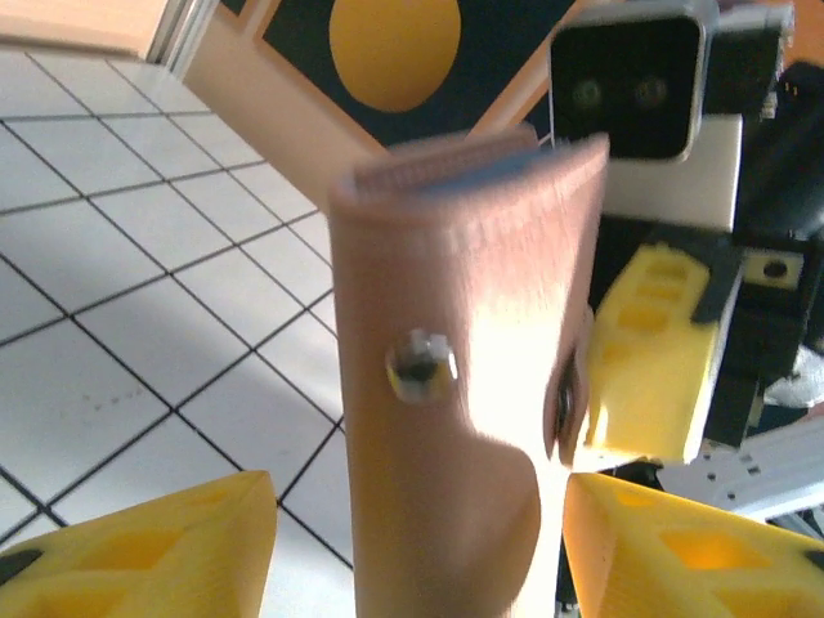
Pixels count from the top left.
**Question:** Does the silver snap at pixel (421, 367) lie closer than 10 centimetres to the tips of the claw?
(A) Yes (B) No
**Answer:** (A) Yes

